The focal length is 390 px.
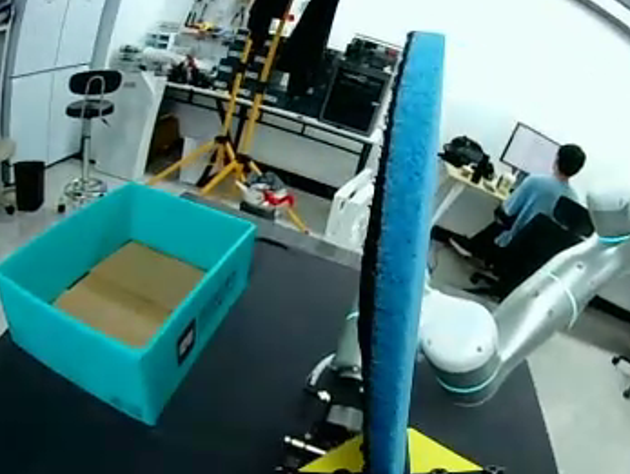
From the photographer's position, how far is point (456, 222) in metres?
3.13

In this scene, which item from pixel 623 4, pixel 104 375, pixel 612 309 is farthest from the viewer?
pixel 612 309

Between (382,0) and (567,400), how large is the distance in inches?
122.10

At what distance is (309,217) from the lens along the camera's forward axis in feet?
9.52

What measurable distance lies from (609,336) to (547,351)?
3.728 ft

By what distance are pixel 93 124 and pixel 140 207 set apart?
252.8 cm

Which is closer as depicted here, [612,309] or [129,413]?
[129,413]

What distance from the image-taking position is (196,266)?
76.2cm

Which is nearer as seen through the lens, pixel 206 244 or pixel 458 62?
pixel 206 244

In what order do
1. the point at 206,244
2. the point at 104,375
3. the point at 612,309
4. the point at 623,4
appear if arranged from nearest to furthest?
the point at 104,375, the point at 206,244, the point at 623,4, the point at 612,309

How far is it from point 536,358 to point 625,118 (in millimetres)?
2171

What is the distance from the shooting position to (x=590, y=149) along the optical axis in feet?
8.23

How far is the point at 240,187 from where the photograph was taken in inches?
87.81

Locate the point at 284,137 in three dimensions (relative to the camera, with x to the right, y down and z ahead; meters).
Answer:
(-0.282, -0.848, 3.199)

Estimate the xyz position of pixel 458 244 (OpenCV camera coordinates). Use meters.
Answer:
(1.212, 0.048, 3.103)

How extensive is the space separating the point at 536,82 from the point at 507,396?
2735mm

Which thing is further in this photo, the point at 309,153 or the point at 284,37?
the point at 309,153

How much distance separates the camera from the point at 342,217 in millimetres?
2417

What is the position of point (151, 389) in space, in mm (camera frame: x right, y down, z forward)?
(-209, 176, 416)

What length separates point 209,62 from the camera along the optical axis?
2.99 meters

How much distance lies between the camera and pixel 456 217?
3115 millimetres

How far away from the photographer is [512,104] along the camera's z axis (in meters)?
2.60

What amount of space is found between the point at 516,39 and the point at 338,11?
1.39 m
